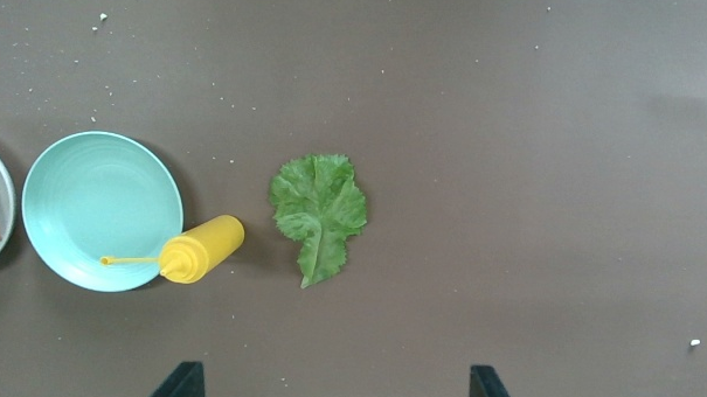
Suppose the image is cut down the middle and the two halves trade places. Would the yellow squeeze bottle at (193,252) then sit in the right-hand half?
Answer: yes
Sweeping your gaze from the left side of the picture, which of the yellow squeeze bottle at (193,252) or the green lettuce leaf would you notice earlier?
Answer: the yellow squeeze bottle
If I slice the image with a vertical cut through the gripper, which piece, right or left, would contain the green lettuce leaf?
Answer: left
